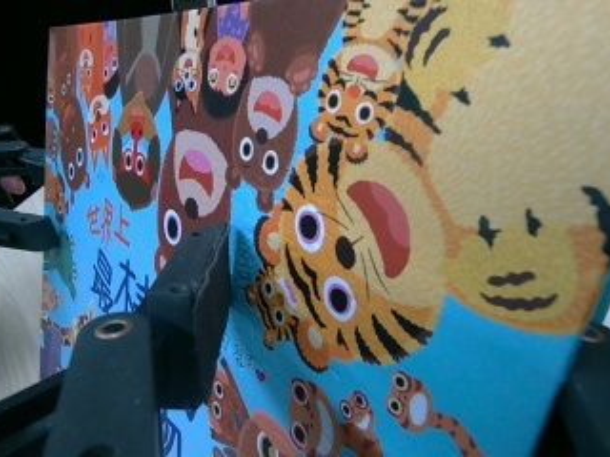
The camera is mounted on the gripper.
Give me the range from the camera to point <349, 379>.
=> roughly 77 millimeters
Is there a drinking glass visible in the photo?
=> No, there is no drinking glass visible.
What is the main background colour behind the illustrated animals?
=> The background is bright blue.
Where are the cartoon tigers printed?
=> On the illustrated cover.
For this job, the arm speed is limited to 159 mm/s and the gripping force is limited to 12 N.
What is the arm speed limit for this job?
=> The arm speed limit is 159 mm/s.
